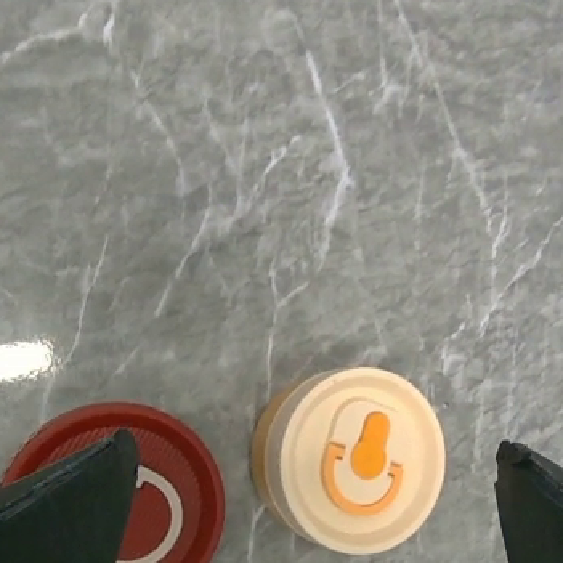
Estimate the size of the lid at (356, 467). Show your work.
Physical size ≈ 11.1 cm
Opposite edges: (356, 369), (356, 552)
Size in the image = 552 - 369 = 183 px
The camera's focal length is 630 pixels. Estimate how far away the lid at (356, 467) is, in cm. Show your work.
Depth = focal length × physical size / size in the image = 630 × 11.1 / 183 = 38.2 cm
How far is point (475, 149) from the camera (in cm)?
52.4
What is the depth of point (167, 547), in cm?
33.8
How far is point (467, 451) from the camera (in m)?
0.50
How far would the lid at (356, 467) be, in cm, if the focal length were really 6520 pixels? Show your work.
Depth = focal length × physical size / size in the image = 6520 × 11.1 / 183 = 395.5 cm
